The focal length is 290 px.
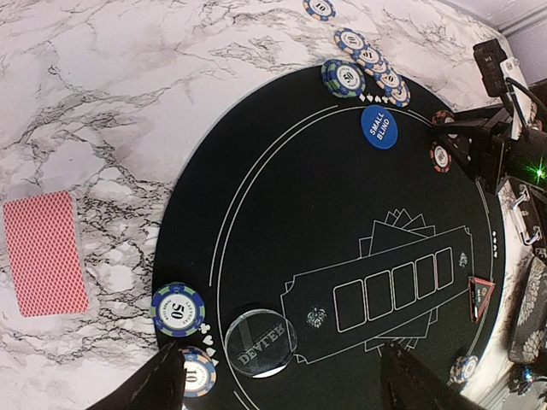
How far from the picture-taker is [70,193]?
18.6 centimetres

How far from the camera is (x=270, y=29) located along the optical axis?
0.252 meters

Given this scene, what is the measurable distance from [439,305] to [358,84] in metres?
0.269

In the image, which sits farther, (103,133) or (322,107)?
(322,107)

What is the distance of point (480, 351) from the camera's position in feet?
1.093

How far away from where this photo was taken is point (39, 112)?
177mm

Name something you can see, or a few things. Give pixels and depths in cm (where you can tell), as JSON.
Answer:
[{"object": "red-backed card", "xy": [44, 254], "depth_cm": 16.1}, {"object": "clear dealer button", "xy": [261, 342]}]

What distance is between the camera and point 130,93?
0.206m

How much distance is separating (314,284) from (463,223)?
0.745 ft

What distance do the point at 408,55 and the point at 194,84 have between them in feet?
0.915

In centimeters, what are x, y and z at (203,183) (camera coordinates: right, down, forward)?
(-5.9, -2.2, 22.1)

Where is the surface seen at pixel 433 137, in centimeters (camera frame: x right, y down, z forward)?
(18.8, -8.8, 30.8)

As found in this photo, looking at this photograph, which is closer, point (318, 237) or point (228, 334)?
point (228, 334)

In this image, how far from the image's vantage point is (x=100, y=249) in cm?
19.2

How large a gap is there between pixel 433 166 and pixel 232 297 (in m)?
0.268

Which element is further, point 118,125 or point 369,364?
point 369,364

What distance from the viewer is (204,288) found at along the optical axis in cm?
21.5

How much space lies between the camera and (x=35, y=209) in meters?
0.161
